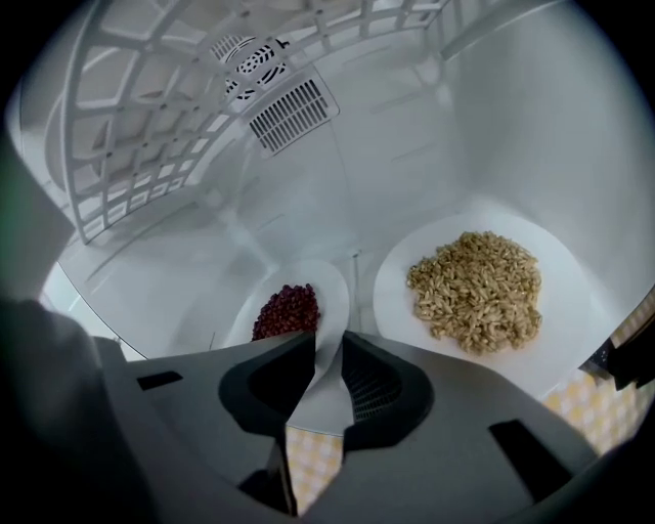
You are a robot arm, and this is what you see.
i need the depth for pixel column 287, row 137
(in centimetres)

Roughly 14.9 cm

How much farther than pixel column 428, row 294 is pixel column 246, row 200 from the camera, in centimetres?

Roughly 11.0 cm

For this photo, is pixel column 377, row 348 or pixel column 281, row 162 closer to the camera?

Pixel column 377, row 348

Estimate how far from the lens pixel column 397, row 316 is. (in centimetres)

Roughly 9.3 cm

